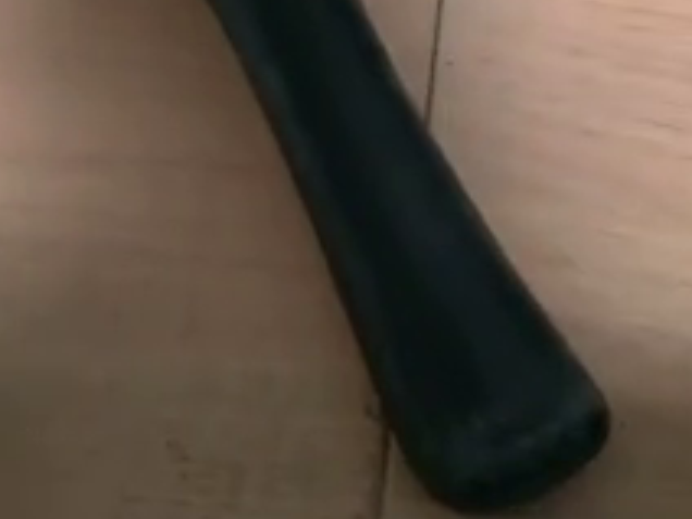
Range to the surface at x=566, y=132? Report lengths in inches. About 5.6 inches
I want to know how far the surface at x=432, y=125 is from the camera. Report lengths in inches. About 5.6 inches
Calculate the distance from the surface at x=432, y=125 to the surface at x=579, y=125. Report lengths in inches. About 0.8 inches
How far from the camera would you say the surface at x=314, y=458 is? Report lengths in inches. About 5.0 inches
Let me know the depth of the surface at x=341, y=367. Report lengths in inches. About 5.2 inches
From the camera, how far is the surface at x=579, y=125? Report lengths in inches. About 5.6 inches
